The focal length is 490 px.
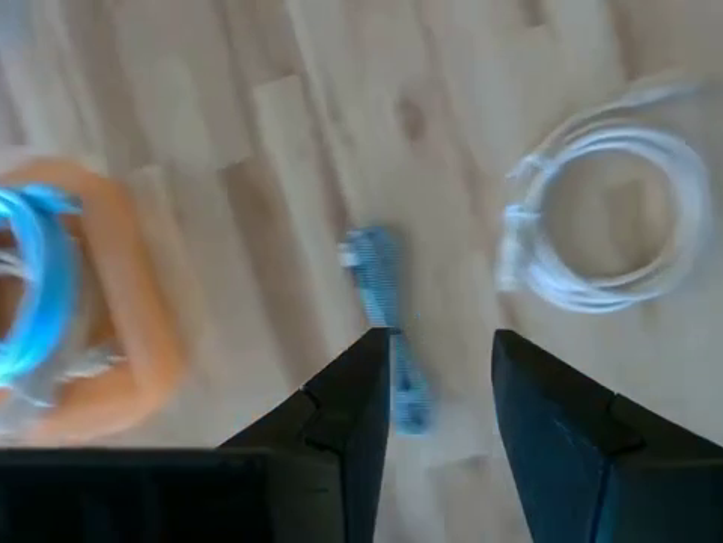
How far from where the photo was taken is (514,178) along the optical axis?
0.355m

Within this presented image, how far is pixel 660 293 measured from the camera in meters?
0.328

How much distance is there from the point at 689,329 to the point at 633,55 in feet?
0.680

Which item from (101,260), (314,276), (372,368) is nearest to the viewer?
(372,368)

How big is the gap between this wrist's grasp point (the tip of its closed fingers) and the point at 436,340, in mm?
269

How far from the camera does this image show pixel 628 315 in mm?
353

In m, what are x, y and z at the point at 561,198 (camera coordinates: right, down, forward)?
(0.148, -0.054, 0.350)

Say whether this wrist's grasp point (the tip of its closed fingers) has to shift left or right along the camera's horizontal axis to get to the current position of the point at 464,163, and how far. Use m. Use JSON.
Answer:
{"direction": "right", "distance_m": 0.058}

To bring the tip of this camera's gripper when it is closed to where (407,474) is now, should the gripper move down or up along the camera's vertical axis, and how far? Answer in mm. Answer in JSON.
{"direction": "down", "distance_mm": 141}

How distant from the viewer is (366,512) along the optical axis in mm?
80

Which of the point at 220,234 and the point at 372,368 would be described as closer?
the point at 372,368

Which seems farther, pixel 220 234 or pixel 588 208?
pixel 220 234

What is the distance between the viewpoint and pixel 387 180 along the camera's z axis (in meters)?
0.366

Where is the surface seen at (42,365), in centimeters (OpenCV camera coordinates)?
(-21.7, 6.5, 34.9)

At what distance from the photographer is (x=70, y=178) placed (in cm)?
39.2

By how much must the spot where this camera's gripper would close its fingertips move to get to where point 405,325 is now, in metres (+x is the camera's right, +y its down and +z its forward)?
(0.016, 0.021, 0.266)

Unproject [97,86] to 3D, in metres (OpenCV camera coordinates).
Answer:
(-0.201, -0.141, 0.387)

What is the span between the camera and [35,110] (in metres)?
0.395

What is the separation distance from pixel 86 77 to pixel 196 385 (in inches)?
9.89

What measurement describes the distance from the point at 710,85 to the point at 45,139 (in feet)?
1.644

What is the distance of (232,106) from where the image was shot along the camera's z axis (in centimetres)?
37.6

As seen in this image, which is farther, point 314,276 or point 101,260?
point 314,276

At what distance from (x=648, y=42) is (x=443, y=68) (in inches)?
5.85

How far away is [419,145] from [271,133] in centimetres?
11.1

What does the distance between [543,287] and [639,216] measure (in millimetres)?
89

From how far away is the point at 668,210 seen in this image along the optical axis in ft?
1.122

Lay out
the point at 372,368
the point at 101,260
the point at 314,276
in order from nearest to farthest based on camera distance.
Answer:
the point at 372,368
the point at 101,260
the point at 314,276
